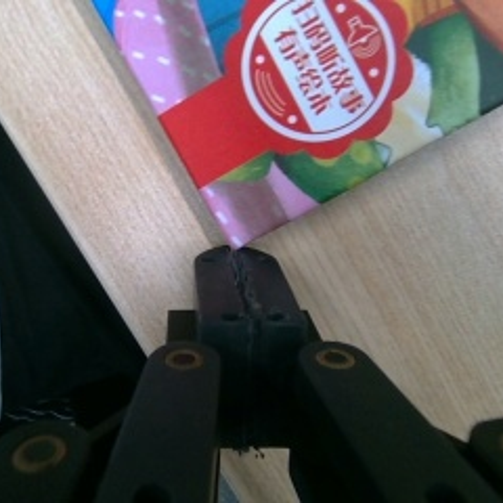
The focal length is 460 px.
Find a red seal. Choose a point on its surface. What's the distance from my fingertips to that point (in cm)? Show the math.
Where the fingertips would meet: pixel (230, 277), depth: about 11.2 cm
Red seal: pixel (317, 78), depth: about 8.8 cm
Ahead = object depth - fingertip depth = 8.8 - 11.2 = -2.4 cm
Right of the fingertips: about 1.5 cm
Down from the fingertips: about -4.0 cm
Total distance = sqrt(ahead^2 + right^2 + down^2) = sqrt((-2.4)^2 + 1.5^2 + (-4.0)^2) = 4.9 cm
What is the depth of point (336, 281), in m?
0.109
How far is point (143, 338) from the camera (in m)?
0.115
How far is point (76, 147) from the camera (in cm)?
11.0
